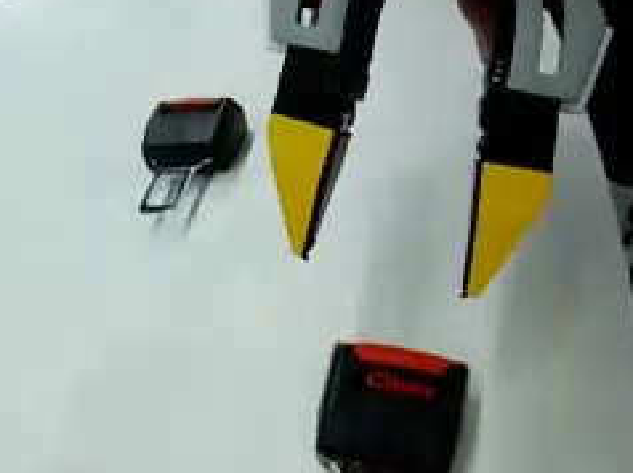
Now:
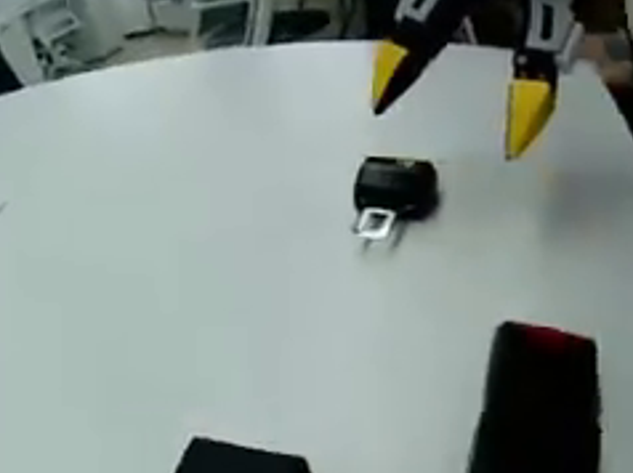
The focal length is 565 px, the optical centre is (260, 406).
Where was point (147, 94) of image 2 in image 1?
[0, 32]
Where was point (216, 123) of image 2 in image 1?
[62, 61]
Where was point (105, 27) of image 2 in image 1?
out of view
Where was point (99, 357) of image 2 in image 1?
out of view
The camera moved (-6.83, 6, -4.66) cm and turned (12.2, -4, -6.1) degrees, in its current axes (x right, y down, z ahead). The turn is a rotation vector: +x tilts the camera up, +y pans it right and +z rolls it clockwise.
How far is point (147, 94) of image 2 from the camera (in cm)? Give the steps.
Same point in image 1: (0, 32)
Lens distortion: too large to triangulate
Depth ≈ 61.1 cm
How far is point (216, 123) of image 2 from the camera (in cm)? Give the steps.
Same point in image 1: (62, 61)
Lens distortion: too large to triangulate
Depth ≈ 50.5 cm
